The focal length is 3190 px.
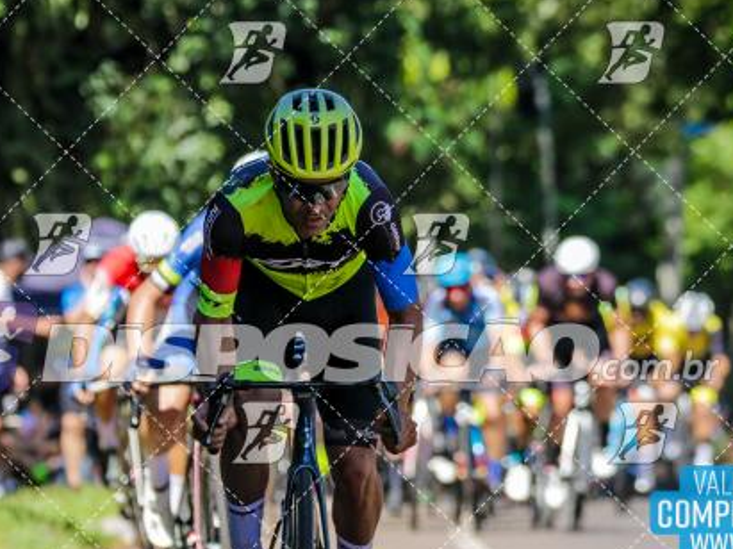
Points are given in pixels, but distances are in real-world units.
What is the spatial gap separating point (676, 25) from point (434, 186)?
8104mm

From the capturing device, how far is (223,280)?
945 centimetres

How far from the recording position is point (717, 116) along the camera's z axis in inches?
1185

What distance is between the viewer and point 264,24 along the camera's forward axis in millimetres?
25650

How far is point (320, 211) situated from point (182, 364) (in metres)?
3.80

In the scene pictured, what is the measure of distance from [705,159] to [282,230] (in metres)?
63.8

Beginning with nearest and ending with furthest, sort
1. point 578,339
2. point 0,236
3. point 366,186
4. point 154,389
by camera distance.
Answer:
point 366,186, point 154,389, point 578,339, point 0,236

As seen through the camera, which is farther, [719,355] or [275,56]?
[275,56]

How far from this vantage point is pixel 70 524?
19.4 m

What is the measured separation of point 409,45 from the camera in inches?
1111

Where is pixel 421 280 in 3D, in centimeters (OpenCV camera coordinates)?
(39, 4, 2233)

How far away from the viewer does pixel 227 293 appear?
9461 mm

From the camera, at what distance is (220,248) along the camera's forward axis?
30.8 ft

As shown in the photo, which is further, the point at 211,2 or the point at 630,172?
the point at 630,172

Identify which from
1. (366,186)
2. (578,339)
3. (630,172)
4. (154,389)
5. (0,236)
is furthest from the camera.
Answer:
(630,172)

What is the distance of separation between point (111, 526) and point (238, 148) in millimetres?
6812

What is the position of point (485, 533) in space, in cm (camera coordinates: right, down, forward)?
(80, 173, 2130)

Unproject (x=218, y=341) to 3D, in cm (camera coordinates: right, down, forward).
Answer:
(-44, 20, 952)

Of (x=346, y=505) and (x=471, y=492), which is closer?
(x=346, y=505)

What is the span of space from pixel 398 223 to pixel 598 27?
3384 centimetres

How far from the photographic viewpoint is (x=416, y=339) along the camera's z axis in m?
9.48

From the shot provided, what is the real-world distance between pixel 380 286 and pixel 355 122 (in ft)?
2.67

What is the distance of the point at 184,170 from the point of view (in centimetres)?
2718
